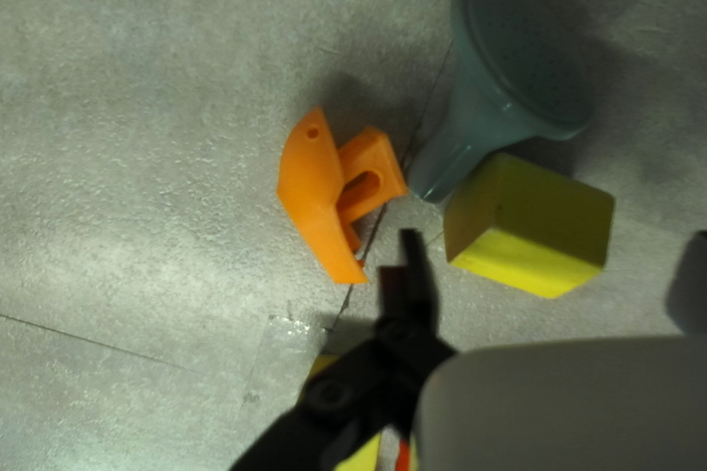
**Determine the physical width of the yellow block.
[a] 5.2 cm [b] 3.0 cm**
a

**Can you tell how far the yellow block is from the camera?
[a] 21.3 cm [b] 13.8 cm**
b

